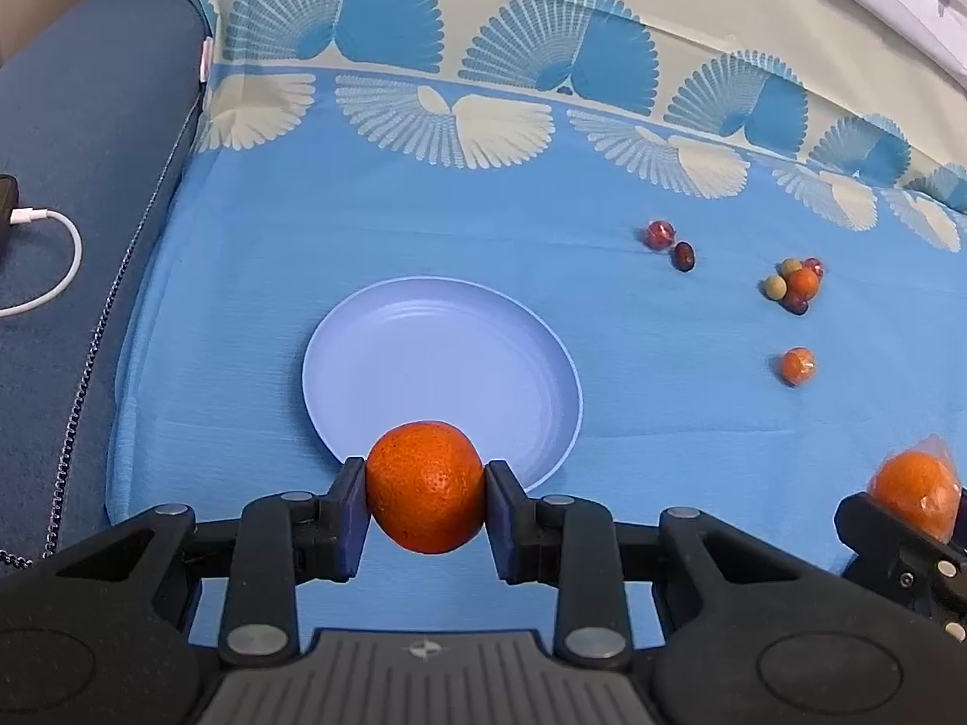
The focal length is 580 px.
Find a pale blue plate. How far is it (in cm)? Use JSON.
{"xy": [406, 348], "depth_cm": 43.7}
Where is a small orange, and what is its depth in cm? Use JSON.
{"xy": [805, 282], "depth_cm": 54.7}
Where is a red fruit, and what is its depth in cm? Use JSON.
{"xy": [659, 236], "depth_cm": 56.3}
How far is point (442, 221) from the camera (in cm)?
55.4
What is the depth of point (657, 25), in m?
0.65
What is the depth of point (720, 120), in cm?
74.0
